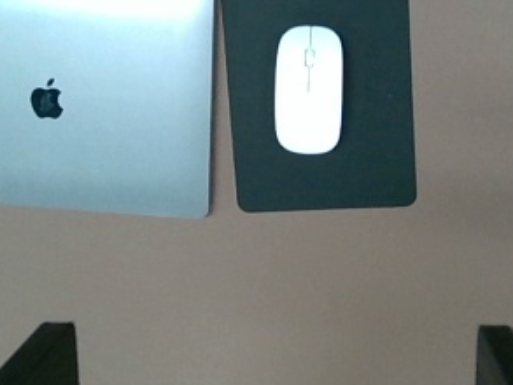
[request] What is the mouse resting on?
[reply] The mouse is on a dark mouse pad.
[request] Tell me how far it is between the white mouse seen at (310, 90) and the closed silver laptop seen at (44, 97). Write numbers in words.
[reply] Twenty-four centimetres
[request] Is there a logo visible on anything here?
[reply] Yes, there is.
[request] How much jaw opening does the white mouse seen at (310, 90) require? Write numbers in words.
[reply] Six centimetres
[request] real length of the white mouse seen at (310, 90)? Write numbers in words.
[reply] Eleven centimetres
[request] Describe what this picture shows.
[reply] A silver laptop with an apple logo lies on a plain brownish surface beside a dark mat with a white mouse, and dark gripper fingers show at the bottom corners.
